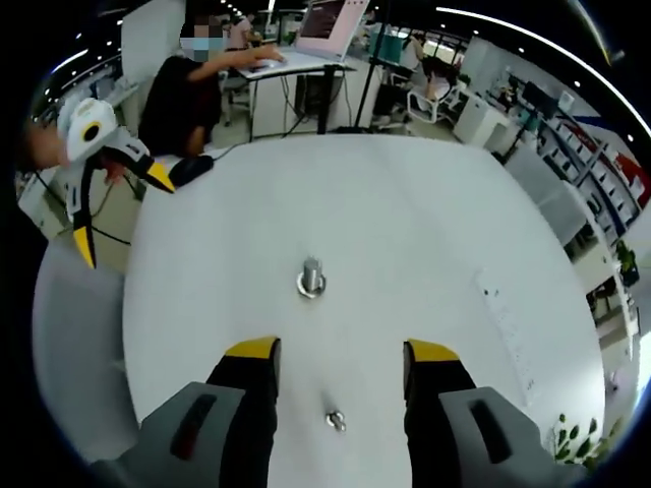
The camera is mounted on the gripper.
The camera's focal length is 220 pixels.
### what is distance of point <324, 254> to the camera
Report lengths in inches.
Approx. 12 inches

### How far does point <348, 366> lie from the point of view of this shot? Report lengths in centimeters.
Approx. 22 centimeters

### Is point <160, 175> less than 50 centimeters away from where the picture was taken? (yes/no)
Yes

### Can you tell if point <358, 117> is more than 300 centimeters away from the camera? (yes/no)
No

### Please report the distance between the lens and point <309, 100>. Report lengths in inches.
Approx. 71 inches

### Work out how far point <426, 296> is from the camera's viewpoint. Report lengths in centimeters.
Approx. 29 centimeters

